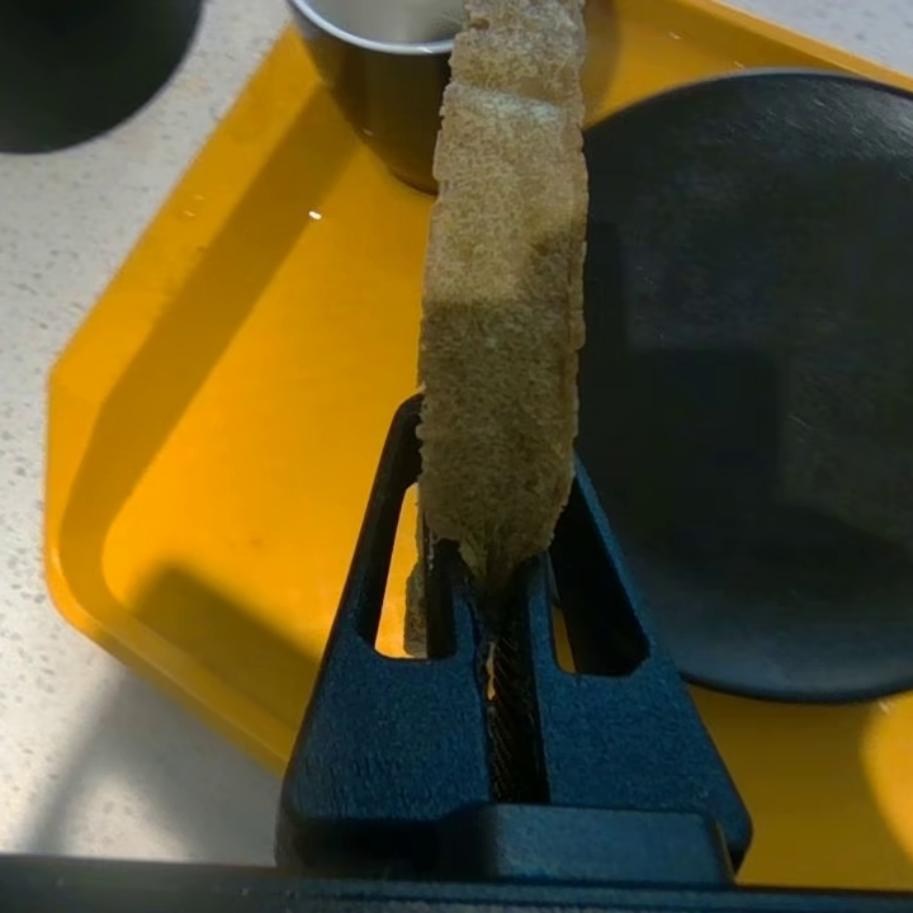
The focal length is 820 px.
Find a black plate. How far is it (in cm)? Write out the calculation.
Pixel: (866, 401)
Edges: (855, 699), (873, 83)
Size in the image = √((873 - 855)² + (699 - 83)²) = 616 px
Real size ≈ 19.0 cm
Distance from the camera = focal length × real size / size in the image = 820 × 19.0 / 616 = 25.3 cm
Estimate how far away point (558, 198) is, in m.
0.080
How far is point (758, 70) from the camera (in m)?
0.264
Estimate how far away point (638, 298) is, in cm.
26.7
